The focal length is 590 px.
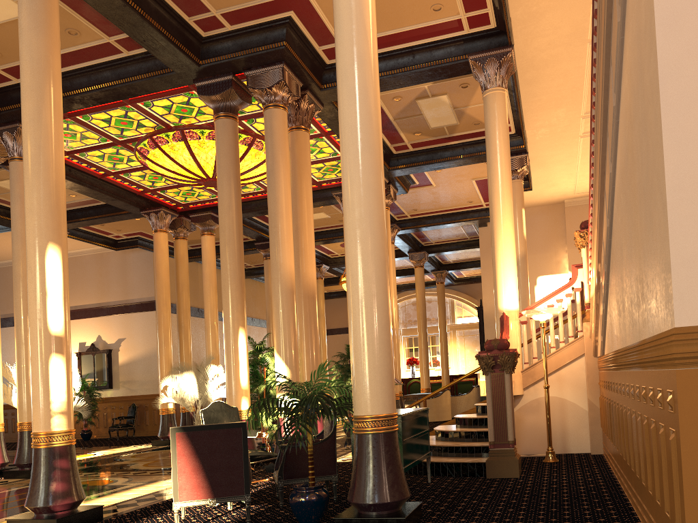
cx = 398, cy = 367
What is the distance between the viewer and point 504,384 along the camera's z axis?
685 cm

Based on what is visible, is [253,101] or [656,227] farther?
[253,101]

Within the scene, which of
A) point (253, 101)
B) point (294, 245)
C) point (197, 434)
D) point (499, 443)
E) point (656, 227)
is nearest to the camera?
point (656, 227)

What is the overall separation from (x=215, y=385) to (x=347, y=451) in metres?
5.84

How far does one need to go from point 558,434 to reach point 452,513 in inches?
151

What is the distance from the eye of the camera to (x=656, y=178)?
3.10 metres

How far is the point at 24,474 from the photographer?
9.69 meters

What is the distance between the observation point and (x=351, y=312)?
476 centimetres

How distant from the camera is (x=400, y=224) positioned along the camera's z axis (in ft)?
60.2

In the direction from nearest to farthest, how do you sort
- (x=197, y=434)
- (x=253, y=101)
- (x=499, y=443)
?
(x=197, y=434), (x=499, y=443), (x=253, y=101)

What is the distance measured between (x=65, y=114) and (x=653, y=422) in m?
10.9

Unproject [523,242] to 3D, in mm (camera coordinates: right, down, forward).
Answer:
(2712, -2697, 12784)

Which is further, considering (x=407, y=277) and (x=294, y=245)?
(x=407, y=277)

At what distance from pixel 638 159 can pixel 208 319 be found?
1327 cm

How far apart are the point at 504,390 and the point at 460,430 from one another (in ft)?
3.94

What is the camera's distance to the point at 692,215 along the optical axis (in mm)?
2841

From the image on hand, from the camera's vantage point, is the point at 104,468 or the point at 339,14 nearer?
the point at 339,14

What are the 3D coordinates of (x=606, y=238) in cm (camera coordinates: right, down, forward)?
(203, -125, 575)

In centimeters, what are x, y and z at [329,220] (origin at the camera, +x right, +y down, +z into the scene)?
(-206, -441, 1790)

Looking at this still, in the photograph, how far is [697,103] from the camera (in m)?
2.84

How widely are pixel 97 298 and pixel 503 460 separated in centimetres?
1733

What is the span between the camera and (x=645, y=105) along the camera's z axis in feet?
10.9

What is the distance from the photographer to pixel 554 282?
59.1 feet
